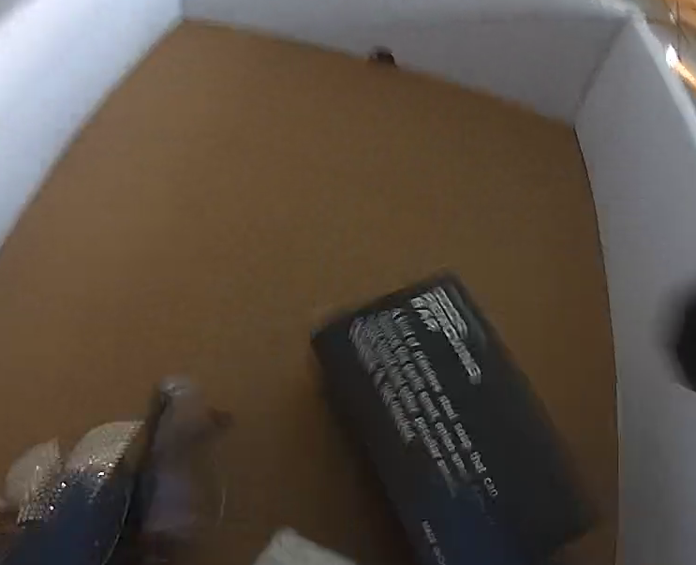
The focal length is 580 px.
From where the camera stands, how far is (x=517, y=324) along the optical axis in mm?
230

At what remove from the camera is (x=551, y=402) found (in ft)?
0.690

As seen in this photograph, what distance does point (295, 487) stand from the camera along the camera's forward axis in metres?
0.169

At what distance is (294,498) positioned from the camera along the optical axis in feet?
0.549

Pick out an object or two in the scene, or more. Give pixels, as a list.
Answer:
- clear glasses [178,485]
- white-walled storage box [637,167]
- black odor-removing-bar carton [454,429]

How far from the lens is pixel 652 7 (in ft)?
6.314

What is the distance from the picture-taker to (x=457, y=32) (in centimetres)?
32.5
